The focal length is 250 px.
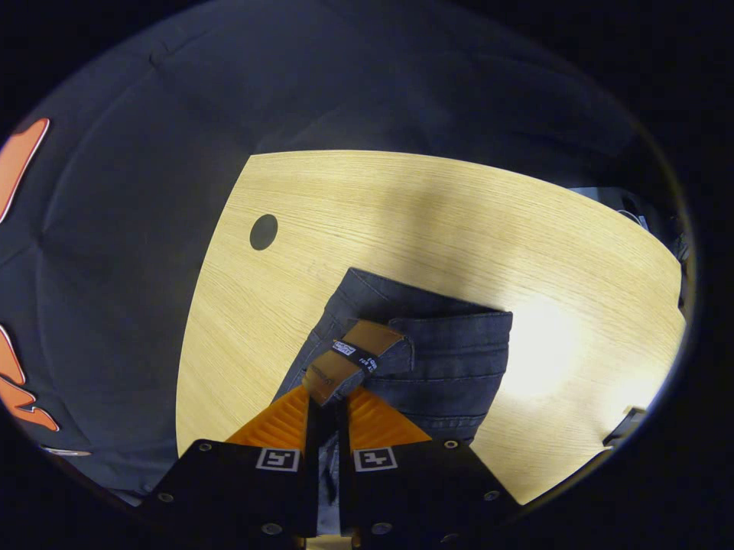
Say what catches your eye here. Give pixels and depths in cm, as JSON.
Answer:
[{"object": "jeans", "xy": [444, 367], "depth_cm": 18.5}, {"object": "table", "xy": [368, 221], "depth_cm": 25.6}]

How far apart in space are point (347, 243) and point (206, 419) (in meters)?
0.444

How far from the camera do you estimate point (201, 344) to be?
0.331 metres

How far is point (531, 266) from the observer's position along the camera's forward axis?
0.603 ft

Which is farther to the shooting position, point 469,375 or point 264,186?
point 264,186

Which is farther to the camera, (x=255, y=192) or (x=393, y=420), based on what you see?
(x=255, y=192)

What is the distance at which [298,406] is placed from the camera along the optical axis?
0.101 m

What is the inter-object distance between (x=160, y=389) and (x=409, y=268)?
509 millimetres

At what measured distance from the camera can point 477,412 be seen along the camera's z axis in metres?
0.162

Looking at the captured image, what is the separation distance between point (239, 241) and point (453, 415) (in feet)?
1.219

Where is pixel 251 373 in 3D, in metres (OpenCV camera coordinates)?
(-0.151, 0.154, 0.279)

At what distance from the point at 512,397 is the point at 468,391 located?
0.161 ft

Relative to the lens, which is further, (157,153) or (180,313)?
(180,313)

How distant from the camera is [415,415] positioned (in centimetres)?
18.1

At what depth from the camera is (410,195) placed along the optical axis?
24.2 centimetres

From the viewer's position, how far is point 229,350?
0.303 meters

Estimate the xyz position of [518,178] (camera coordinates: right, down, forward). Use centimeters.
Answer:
(16.1, -11.1, 20.0)

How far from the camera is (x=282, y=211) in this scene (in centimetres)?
30.9
